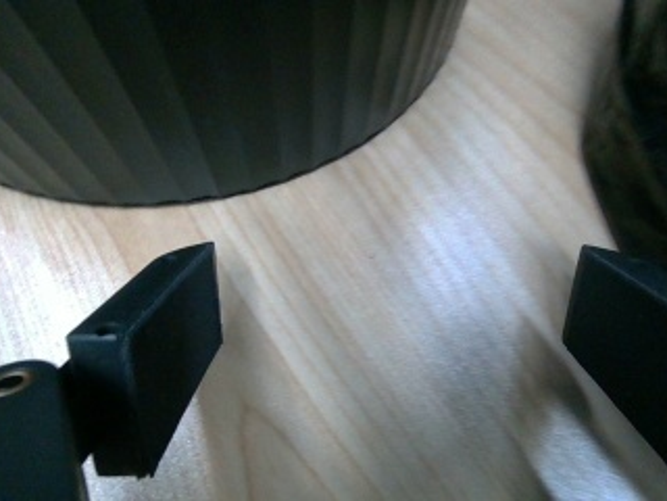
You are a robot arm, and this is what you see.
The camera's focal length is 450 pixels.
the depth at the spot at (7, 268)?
From the lens, the spot at (7, 268) is about 0.113m away.

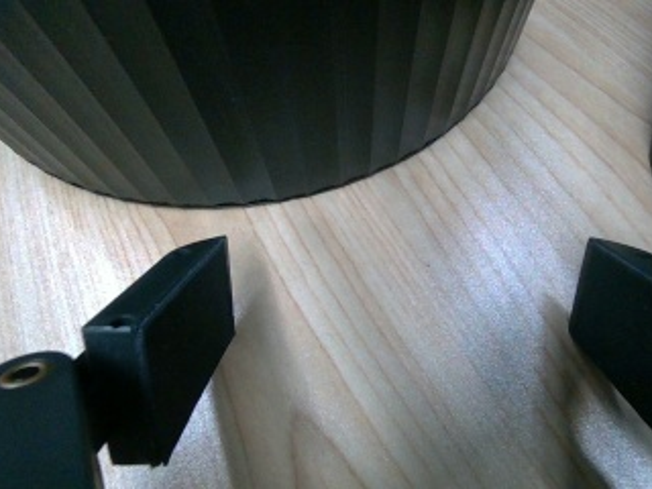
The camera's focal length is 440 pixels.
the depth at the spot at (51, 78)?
From the lens, the spot at (51, 78) is about 0.083m away.

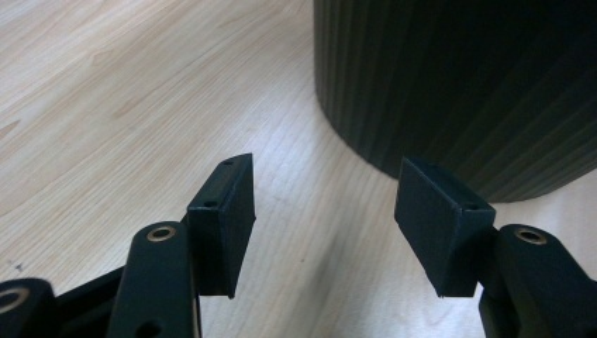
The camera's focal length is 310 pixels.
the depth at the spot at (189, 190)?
From the lens, the spot at (189, 190) is about 0.177m away.

